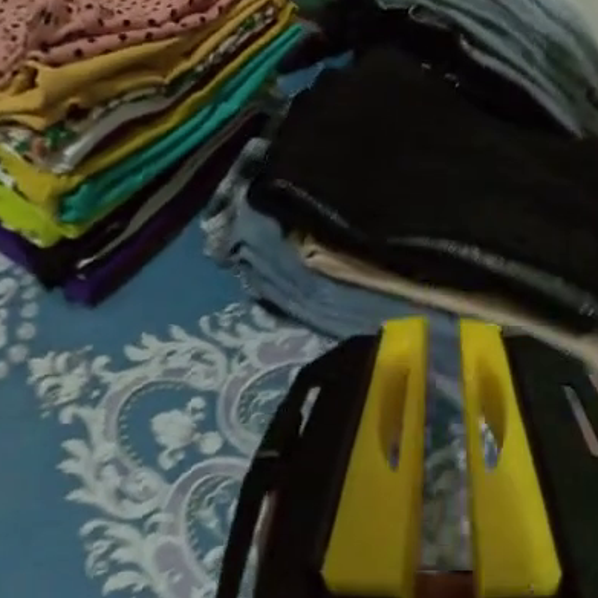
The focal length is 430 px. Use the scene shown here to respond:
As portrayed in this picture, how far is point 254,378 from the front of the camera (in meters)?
0.47

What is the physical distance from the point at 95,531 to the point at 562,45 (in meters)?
0.89

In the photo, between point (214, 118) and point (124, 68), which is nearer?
point (124, 68)

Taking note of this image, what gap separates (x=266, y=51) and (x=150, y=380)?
412 millimetres

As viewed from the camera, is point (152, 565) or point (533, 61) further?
point (533, 61)

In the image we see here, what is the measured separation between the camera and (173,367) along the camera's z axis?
0.48 metres

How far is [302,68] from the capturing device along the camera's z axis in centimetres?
82.7

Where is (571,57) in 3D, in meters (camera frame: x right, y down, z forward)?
(0.401, -0.410, 0.536)

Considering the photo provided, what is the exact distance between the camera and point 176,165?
1.786 feet

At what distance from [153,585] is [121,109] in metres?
0.44

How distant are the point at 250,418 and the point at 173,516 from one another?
0.417 feet

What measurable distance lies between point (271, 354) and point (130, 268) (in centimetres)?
21.6

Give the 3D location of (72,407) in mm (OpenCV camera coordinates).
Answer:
(-256, 108, 446)

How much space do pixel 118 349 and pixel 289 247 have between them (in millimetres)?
234

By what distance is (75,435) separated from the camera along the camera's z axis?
0.43 metres

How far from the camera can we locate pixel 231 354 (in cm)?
49.0

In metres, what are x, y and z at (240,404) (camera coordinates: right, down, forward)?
(-0.065, 0.109, 0.457)

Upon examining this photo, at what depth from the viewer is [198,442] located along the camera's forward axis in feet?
1.42

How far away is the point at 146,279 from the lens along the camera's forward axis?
0.55 m

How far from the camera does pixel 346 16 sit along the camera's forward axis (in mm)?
727
